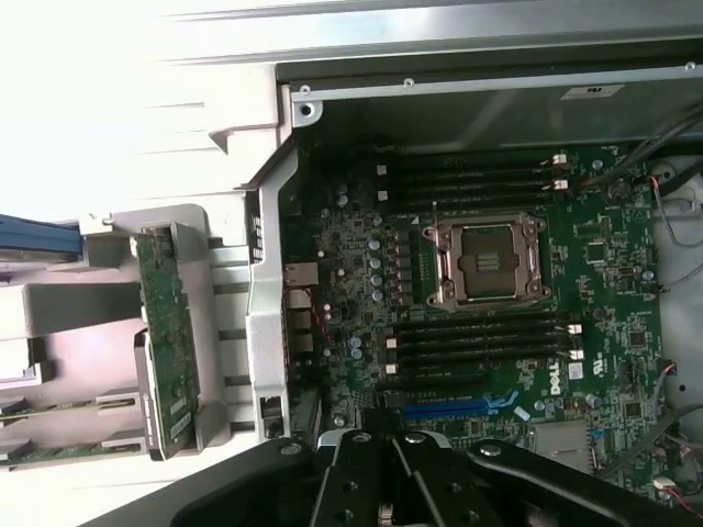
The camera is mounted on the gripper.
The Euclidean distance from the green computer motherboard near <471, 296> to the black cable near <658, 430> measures 18.4 centimetres.
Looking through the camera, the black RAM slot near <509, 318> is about 35.6 centimetres away.
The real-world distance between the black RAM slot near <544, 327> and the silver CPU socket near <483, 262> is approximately 7.3 centimetres.
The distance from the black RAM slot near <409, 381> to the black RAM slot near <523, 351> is 9.7 centimetres.
